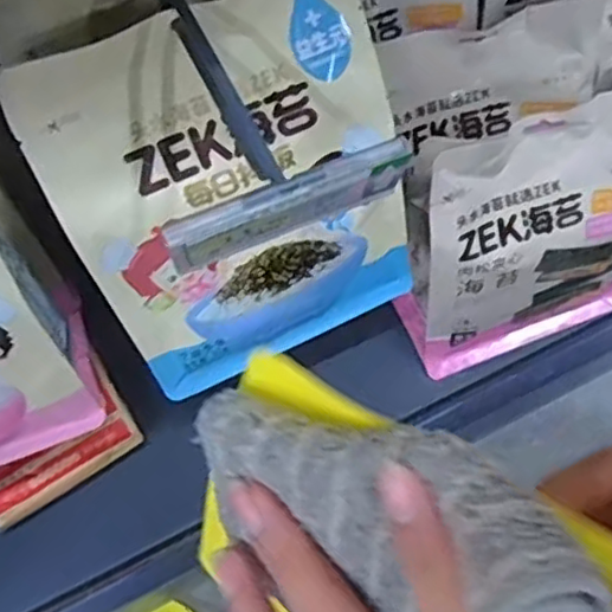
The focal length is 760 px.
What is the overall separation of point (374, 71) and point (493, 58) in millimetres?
185

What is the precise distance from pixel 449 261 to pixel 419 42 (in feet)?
0.548

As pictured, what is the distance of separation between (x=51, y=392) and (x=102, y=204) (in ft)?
0.477

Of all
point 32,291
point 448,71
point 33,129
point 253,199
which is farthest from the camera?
point 448,71

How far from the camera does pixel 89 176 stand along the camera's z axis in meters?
0.416

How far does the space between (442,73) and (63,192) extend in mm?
314

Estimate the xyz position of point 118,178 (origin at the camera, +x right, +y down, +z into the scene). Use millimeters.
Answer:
(-103, -70, 420)

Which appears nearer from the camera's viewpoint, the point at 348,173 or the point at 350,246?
the point at 348,173

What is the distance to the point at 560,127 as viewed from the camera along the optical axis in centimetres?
52.6

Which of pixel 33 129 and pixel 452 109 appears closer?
pixel 33 129

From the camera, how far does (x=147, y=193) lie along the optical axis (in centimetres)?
42.4

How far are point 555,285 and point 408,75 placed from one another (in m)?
0.216

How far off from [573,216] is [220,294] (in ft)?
0.913

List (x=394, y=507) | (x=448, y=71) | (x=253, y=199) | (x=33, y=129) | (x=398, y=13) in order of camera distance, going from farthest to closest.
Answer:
(x=398, y=13), (x=448, y=71), (x=33, y=129), (x=253, y=199), (x=394, y=507)

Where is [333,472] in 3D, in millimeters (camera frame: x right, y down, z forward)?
(7, 42, 189)

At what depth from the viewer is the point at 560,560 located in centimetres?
15.1

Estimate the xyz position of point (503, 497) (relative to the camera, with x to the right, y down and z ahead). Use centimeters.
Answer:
(4.3, 4.2, 16.3)

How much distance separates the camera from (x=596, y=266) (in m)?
0.625

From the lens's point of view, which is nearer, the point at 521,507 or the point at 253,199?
the point at 521,507

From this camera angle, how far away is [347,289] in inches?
20.87

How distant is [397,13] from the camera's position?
678mm

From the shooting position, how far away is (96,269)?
0.443 meters

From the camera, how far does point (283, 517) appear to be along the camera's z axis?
0.691 feet
